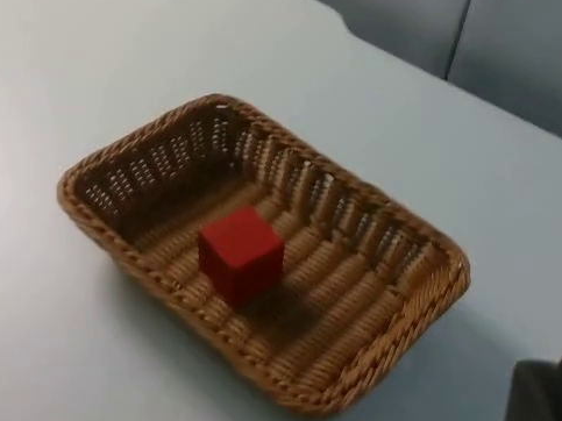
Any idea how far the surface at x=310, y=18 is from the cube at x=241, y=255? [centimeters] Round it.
40 centimeters
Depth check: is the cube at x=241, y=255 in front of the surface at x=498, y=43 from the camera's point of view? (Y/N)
Y
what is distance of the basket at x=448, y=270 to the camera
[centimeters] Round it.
52 centimeters
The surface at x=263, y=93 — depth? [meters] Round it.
0.74 meters
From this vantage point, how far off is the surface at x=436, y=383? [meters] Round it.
0.54 meters
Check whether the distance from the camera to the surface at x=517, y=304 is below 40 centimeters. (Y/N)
N
